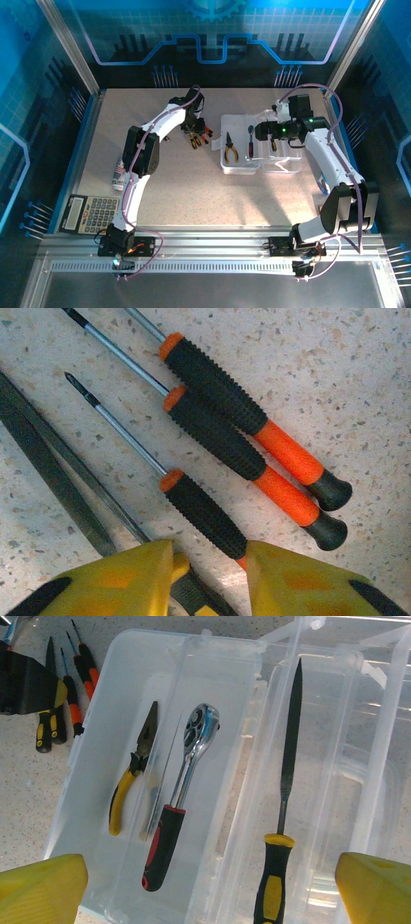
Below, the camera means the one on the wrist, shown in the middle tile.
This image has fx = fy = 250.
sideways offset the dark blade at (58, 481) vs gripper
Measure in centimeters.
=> I'd say 5.8 cm to the left.
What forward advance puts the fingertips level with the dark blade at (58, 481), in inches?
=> 0.5 in more.
